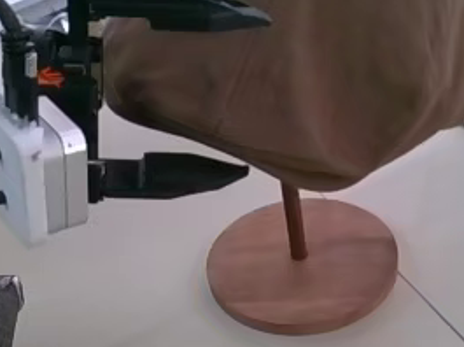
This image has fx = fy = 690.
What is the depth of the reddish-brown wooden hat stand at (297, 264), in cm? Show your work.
Physical size ≈ 14.4 cm
Edges: (215, 240), (388, 292)
Size in pixels = √((388 − 215)² + (292 − 240)²) = 181 px
Depth = focal length × physical size ÷ size in pixels = 690 × 14.4 ÷ 181 = 54.9 cm
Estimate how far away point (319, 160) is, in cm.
33.9
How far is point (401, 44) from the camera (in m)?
0.337
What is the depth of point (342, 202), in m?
0.566
